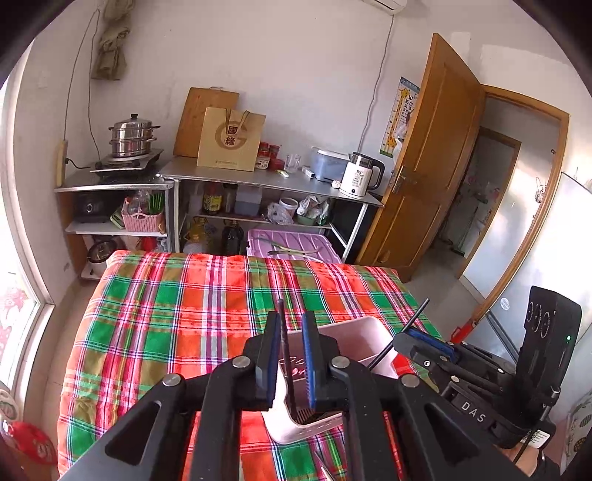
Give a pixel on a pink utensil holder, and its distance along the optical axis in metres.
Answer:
(348, 334), 0.271 metres

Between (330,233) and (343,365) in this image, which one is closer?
(343,365)

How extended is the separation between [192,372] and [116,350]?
135 mm

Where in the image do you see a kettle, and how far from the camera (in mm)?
(360,175), 1104 mm

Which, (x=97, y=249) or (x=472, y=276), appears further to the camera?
(x=472, y=276)

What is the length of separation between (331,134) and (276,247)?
856 millimetres

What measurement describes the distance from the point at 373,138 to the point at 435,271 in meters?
1.825

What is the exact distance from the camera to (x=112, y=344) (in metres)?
0.260

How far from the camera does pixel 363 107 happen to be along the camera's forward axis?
127.6cm

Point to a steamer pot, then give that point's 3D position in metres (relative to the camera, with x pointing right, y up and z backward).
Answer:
(131, 136), at (-0.791, 0.601, -0.784)

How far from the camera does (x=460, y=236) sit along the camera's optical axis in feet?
10.399

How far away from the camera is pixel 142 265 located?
419mm

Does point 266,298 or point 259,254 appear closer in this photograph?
point 266,298

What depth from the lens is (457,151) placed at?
1200 millimetres

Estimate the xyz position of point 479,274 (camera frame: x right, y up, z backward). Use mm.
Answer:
(2311, -189, -2123)

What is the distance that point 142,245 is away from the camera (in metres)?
1.187

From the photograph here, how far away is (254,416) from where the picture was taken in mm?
254

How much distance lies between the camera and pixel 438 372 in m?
0.127

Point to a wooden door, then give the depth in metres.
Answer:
[426,167], 1.190 metres

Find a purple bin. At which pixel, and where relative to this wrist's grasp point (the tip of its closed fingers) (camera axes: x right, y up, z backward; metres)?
[292, 248], offset (-0.004, 0.098, -1.219)

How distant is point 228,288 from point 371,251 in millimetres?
1238

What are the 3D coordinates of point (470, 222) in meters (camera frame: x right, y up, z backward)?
(3.105, 0.635, -3.061)

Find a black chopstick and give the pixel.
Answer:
(283, 340)
